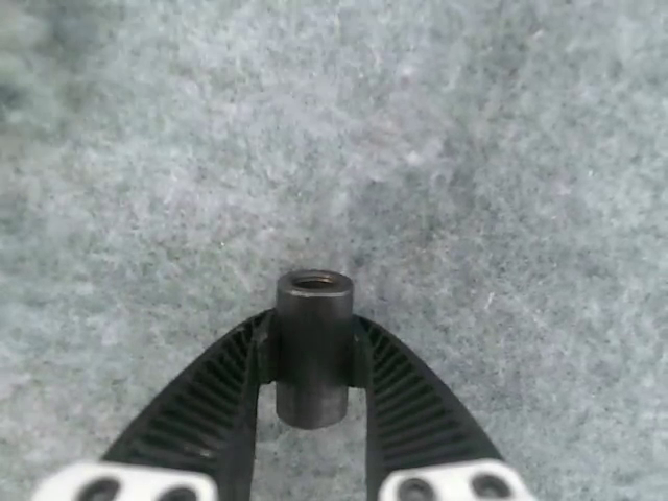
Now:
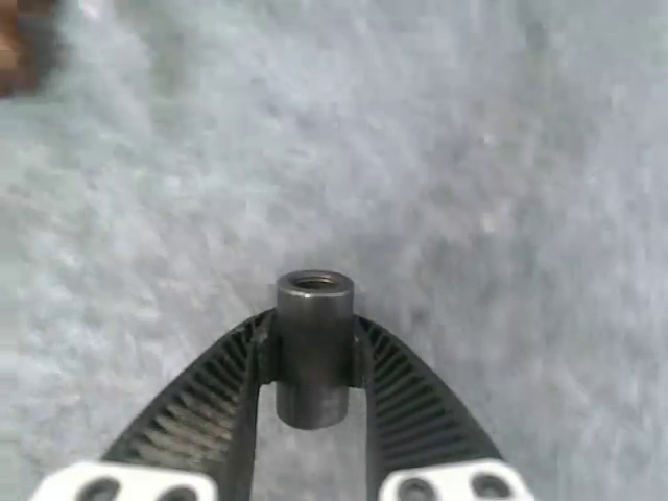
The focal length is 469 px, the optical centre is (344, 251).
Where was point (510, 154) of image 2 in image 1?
[435, 84]
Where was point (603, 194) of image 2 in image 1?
[538, 114]
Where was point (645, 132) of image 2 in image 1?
[577, 42]
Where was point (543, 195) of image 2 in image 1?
[474, 123]
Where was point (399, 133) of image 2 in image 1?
[314, 76]
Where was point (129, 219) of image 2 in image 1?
[53, 199]
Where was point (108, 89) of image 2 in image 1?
[12, 70]
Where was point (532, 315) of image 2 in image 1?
[478, 248]
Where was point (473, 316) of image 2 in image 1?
[416, 256]
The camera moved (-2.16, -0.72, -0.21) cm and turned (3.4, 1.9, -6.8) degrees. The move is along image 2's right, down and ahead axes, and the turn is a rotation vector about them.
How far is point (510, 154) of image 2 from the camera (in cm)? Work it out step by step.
Same point in image 1: (435, 84)
Lens distortion: small
Without the rotation = (435, 84) rotated by (-3.4, -1.9, 6.8) degrees = (434, 126)
Parallax in x = 434 - 510 = -76 px
Pixels from centre = 434 - 344 = 90 px
Depth = (focal length · move right - pixels from centre · move ahead) / parallax = (469 · (-2.16) - 90 · (-0.21)) / (-76) = (-1013.04 - (-18.9)) / (-76) = -994.14 / (-76) = 13.1 cm
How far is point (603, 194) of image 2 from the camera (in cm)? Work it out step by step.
Same point in image 1: (538, 114)
Lens distortion: small
Without the rotation = (538, 114) rotated by (-3.4, -1.9, 6.8) degrees = (530, 167)
Parallax in x = 530 - 603 = -73 px
Pixels from centre = 530 - 344 = 186 px
Depth = (focal length · move right - pixels from centre · move ahead) / parallax = (469 · (-2.16) - 186 · (-0.21)) / (-73) = (-1013.04 - (-39.06)) / (-73) = -973.98 / (-73) = 13.3 cm
